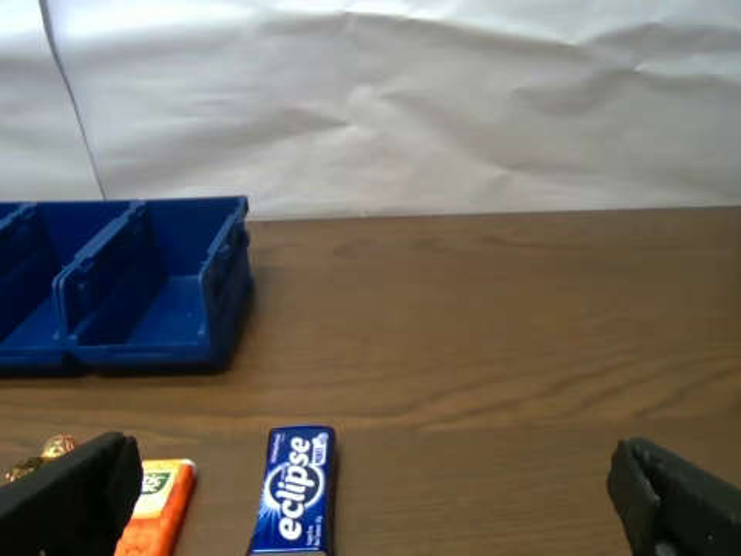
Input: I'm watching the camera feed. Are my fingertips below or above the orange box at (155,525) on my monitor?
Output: Above
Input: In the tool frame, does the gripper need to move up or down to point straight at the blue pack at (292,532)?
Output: Down
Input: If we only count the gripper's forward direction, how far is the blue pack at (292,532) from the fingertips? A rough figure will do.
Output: Roughly 8 cm
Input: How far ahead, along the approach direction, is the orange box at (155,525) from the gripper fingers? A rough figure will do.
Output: Roughly 9 cm
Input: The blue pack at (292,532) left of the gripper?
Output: Yes
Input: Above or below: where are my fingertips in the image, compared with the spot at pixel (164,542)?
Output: Above
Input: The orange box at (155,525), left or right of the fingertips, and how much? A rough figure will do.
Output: Left: 12 cm
